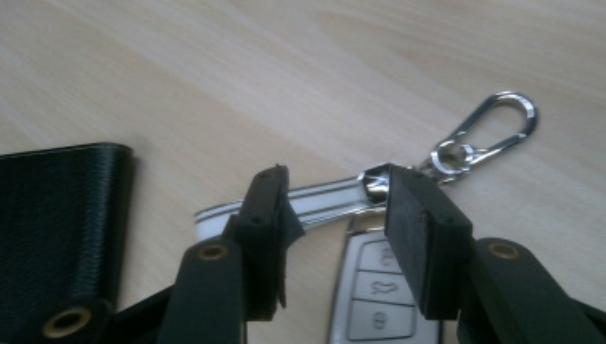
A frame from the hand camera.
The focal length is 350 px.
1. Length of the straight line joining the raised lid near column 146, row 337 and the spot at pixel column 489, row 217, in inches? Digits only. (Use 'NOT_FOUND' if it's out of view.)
NOT_FOUND
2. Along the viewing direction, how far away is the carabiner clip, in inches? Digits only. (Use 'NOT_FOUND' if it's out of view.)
5.7
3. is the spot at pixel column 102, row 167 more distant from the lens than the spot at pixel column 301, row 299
yep
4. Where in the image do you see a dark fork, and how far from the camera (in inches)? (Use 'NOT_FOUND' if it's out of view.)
NOT_FOUND
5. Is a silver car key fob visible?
yep
